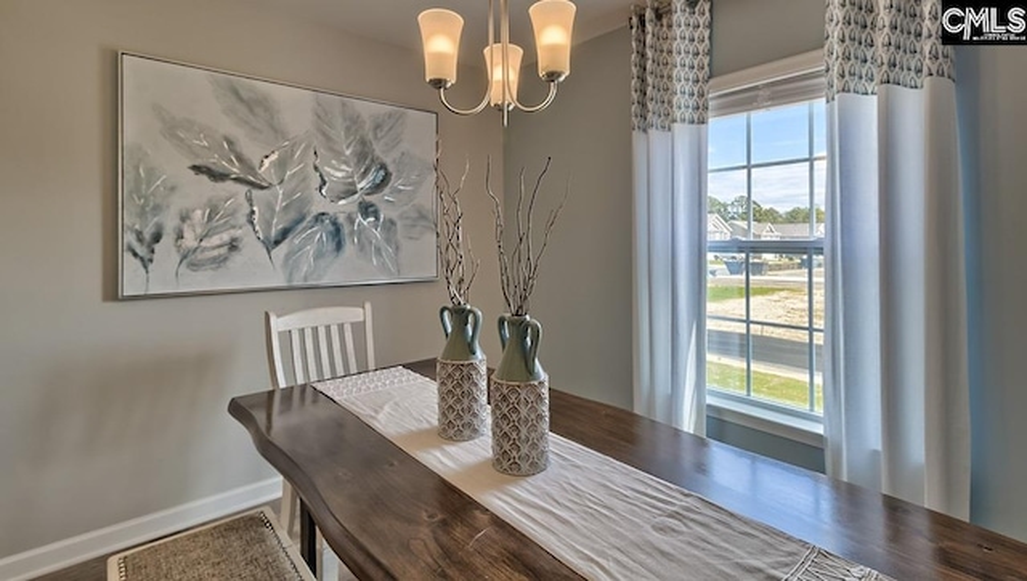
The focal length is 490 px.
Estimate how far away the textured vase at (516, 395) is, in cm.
112.8
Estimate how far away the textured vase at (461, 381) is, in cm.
133.1
